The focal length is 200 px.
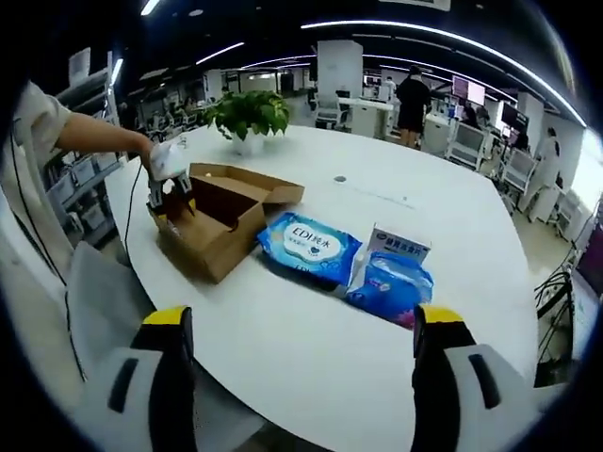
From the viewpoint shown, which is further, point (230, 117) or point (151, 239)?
point (230, 117)

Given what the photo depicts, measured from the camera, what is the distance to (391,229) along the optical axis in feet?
1.12

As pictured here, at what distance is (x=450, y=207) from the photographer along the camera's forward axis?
1.615ft

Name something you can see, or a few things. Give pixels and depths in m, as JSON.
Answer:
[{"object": "cardboard shoe box", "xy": [221, 221], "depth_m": 0.466}, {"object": "blue wet-wipe pack", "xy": [309, 247], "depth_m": 0.347}, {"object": "big round white table", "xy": [311, 330], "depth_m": 0.267}]

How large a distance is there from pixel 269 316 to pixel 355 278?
0.491 feet

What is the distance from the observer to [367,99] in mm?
4390

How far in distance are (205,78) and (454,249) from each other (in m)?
7.24

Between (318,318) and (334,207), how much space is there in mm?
295

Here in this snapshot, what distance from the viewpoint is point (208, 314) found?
283mm

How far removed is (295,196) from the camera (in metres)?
0.47

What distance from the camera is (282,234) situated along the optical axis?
37.8 centimetres

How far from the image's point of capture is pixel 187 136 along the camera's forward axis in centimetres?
139.5

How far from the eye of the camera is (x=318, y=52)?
402.7 cm

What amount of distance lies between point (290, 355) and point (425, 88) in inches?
113.63

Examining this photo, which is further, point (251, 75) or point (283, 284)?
point (251, 75)

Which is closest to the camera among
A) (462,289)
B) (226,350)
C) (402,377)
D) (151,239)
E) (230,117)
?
(402,377)

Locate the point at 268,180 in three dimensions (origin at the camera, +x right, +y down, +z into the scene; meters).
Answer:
(-0.096, -0.120, 0.546)

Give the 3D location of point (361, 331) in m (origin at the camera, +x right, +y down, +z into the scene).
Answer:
(0.089, 0.165, 0.258)
